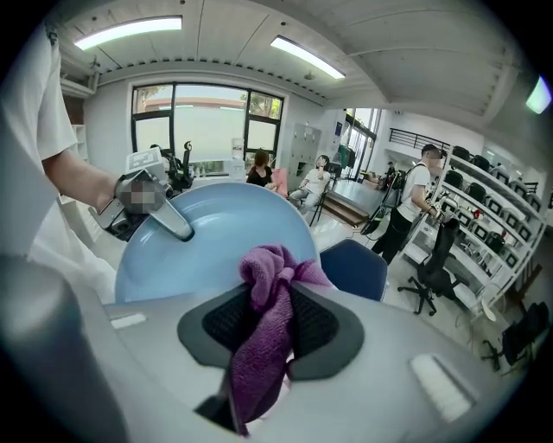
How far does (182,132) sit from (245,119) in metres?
1.557

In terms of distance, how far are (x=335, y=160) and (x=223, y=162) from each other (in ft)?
12.989

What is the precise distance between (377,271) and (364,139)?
708.4 centimetres

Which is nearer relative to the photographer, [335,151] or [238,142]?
[238,142]

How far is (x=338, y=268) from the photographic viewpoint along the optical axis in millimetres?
659

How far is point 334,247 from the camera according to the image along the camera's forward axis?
712 millimetres

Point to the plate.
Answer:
[216, 242]

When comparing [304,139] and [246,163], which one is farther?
[246,163]

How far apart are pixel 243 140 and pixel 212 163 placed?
1.022 m

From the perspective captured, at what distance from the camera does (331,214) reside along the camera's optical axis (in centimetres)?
288.2

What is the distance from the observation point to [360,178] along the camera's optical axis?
601.3 centimetres

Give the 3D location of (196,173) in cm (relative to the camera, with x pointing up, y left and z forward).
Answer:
(113.1, 194.3, 298.5)

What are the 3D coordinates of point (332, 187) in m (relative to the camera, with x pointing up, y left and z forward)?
(1.062, -2.074, 4.276)

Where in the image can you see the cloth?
(267, 325)

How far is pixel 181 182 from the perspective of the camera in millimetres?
2154

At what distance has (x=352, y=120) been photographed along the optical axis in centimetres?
420.0

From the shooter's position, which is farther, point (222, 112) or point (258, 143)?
point (258, 143)

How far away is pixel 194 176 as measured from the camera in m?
2.986

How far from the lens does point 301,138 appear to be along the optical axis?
2989mm
